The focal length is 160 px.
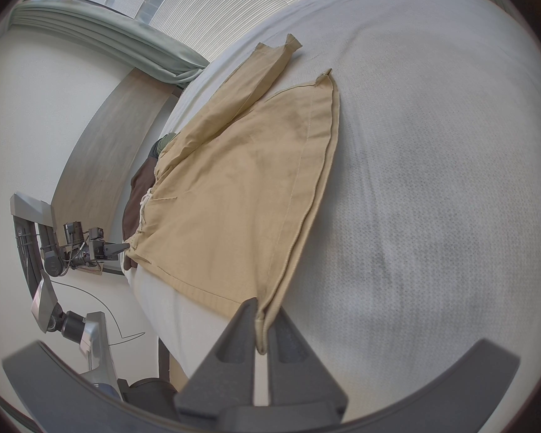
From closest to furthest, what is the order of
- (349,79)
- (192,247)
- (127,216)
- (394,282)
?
(394,282) → (349,79) → (192,247) → (127,216)

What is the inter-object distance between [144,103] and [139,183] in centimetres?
86.9

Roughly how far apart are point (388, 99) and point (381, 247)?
0.115m

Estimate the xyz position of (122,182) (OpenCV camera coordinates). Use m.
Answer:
(-0.871, -0.204, 0.717)

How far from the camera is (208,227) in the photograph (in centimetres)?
17.1

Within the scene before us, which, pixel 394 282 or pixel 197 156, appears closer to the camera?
pixel 394 282

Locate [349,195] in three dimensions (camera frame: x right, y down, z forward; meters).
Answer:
(0.053, -0.014, 0.102)

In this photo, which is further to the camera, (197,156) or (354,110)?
(197,156)

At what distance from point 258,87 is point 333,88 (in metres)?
0.123

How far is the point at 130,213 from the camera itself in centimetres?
45.9

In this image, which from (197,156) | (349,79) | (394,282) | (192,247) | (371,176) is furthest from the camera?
(197,156)

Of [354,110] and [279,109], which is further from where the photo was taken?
[279,109]

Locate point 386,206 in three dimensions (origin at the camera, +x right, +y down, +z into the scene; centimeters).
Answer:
(6.9, -0.6, 8.5)

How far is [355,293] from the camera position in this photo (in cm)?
8.4

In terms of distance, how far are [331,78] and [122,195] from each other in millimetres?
1097

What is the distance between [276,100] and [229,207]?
131 millimetres

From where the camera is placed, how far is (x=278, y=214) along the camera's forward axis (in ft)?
0.370

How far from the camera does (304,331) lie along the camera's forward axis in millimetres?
93

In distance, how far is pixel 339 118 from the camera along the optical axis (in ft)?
0.376

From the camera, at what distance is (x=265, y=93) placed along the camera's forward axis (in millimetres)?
200

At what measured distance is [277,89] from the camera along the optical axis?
0.615 ft

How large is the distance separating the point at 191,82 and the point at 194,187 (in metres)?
1.279

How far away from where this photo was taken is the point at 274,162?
0.135 m
